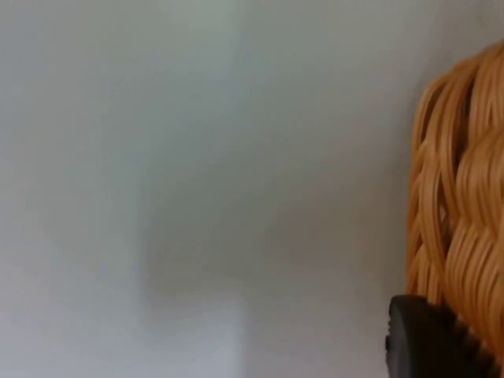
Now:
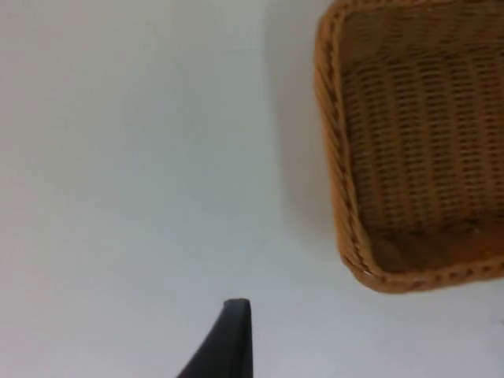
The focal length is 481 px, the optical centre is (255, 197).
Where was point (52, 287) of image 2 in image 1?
out of view
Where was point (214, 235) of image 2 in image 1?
out of view
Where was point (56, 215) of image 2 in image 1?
out of view
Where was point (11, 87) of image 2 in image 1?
out of view
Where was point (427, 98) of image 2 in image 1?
out of view
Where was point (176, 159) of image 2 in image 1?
out of view
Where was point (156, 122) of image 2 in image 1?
out of view
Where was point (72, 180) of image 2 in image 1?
out of view
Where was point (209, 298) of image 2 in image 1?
out of view
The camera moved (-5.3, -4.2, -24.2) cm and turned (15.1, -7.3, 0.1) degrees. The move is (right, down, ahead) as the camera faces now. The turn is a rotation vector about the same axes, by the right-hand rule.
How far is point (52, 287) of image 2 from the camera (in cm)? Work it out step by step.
Match in image 1: out of view, so can't triangulate
Depth ~ 34.3 cm
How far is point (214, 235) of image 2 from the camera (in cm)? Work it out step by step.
Match in image 1: out of view, so can't triangulate
Depth ~ 36.4 cm
